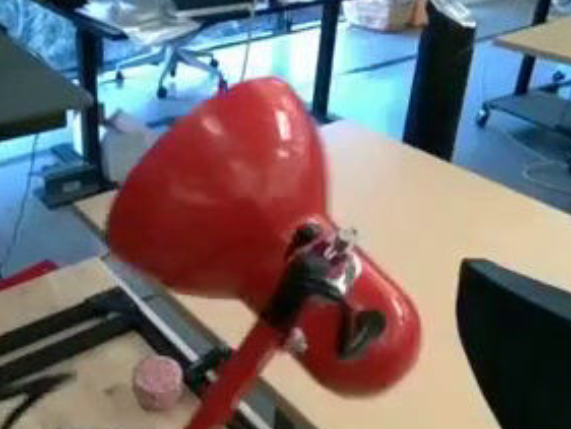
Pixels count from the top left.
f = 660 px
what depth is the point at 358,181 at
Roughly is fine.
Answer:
I'd say 1.4 meters.
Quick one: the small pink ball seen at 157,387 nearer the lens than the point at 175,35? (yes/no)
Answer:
yes
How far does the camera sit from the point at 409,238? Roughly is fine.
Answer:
Its depth is about 1.2 meters.
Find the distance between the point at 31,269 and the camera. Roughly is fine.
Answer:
The camera is 1.2 meters from the point at 31,269.
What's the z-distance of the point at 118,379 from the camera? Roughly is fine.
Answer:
That's 0.9 meters.
